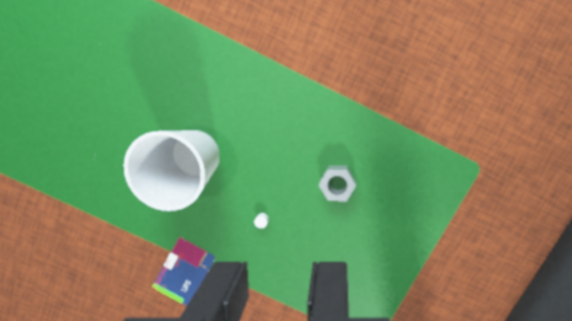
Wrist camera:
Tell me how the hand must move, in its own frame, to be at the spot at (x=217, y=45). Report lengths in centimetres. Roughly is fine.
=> 12 cm to the left, 10 cm up and 36 cm forward from the fingertips.
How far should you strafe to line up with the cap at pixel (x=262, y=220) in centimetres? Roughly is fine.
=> 7 cm to the left or so.
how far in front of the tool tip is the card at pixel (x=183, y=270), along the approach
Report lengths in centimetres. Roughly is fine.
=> Approximately 36 cm.
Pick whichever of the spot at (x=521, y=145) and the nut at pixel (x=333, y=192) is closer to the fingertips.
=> The nut at pixel (x=333, y=192) — that one's closer.
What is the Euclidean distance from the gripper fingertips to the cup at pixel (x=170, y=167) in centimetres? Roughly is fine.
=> Close to 39 cm.
